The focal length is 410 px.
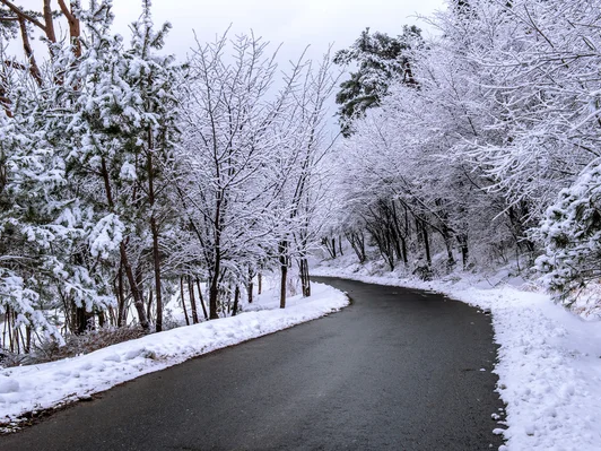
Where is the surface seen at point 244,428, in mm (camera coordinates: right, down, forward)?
(-538, 1954, 3952)

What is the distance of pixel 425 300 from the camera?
15350 millimetres

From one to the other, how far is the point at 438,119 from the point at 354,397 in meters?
14.6

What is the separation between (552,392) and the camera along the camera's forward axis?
14.5 feet

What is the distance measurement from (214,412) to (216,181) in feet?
22.1

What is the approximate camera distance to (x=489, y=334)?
8.39 metres

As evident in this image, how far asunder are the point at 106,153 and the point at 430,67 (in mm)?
14559

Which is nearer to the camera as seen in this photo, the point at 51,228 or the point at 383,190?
the point at 51,228

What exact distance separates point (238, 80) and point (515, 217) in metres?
12.8

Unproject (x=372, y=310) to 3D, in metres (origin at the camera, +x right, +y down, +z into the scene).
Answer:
(2.27, 2.69, 13.08)

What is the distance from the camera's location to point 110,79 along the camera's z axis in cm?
775

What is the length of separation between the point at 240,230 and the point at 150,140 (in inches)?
126

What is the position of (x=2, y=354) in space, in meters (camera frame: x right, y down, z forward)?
(-5.91, 2.55, 8.10)

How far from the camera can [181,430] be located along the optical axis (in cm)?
393

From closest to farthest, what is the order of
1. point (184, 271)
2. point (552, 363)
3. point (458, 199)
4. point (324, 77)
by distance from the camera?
point (552, 363) → point (184, 271) → point (324, 77) → point (458, 199)

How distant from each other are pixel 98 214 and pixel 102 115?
201 cm

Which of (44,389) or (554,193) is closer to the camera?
(44,389)

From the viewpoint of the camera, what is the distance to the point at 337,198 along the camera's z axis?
17596 millimetres

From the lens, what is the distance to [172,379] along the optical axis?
220 inches

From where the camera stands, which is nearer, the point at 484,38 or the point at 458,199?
the point at 484,38

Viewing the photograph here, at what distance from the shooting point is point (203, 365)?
20.7 feet

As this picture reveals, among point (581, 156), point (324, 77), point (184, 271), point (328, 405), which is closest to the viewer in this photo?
point (328, 405)

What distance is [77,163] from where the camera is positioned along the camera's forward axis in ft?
27.6
